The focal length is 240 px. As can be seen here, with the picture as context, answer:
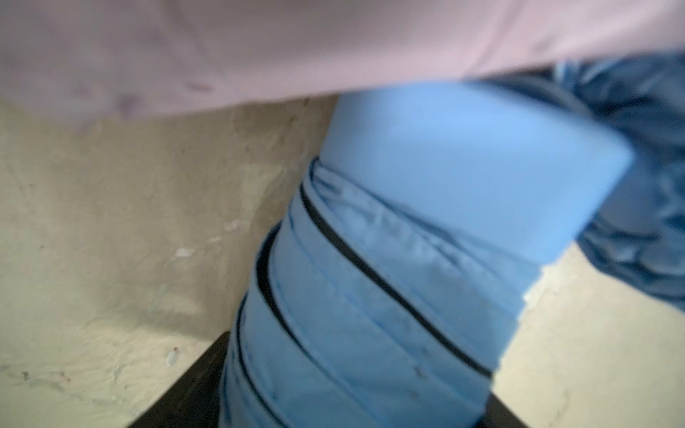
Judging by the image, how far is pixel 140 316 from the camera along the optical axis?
89 mm

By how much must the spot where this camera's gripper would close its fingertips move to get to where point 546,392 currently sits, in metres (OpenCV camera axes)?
(0.092, 0.024, 0.007)

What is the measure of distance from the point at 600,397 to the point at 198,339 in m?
0.171

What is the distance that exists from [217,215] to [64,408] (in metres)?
0.130

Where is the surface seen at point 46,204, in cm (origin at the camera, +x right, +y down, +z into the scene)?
(-8.8, -0.1, 7.4)

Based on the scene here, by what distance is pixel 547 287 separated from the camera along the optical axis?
0.271ft

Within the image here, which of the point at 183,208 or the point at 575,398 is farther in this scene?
the point at 575,398

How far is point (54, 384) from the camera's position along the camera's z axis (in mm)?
105

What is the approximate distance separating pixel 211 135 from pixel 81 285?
0.242 ft

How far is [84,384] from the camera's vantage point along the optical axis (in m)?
0.105

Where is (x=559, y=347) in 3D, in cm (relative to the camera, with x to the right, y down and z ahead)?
(8.9, 5.1, 9.3)

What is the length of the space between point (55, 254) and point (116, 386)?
64 millimetres

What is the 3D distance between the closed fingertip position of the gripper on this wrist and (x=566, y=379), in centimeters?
9.9

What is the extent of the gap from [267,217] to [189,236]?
26mm

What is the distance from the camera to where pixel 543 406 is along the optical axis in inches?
4.18

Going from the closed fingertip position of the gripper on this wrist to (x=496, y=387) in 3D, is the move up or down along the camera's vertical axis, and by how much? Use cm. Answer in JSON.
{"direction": "down", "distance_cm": 2.0}

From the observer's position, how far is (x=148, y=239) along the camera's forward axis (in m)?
0.077

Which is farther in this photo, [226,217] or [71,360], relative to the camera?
[71,360]

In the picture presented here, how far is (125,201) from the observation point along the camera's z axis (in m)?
0.073

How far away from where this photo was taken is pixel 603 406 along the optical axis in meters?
0.106

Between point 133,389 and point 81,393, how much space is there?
0.025 metres

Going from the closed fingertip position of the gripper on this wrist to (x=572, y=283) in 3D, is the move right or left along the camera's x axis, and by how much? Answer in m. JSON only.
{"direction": "right", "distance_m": 0.083}

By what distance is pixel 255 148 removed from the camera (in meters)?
0.066

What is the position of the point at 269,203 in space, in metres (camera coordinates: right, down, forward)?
(-0.019, -0.001, 0.072)
